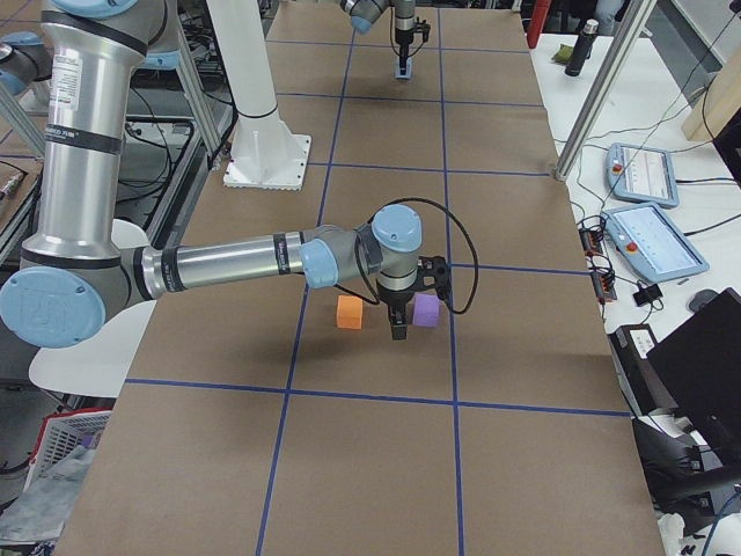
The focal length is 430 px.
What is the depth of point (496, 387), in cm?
102.5
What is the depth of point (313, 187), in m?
1.41
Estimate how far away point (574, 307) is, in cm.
115.2
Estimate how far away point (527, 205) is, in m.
1.37
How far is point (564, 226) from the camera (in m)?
1.31
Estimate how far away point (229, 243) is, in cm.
75.3
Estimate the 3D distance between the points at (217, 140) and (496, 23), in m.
1.50
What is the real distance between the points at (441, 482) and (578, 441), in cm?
32.3
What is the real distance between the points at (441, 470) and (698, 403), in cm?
56.2
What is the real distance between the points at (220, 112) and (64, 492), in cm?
134.8
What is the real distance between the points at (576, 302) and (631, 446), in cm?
37.0
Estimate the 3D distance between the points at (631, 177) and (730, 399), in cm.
97.2
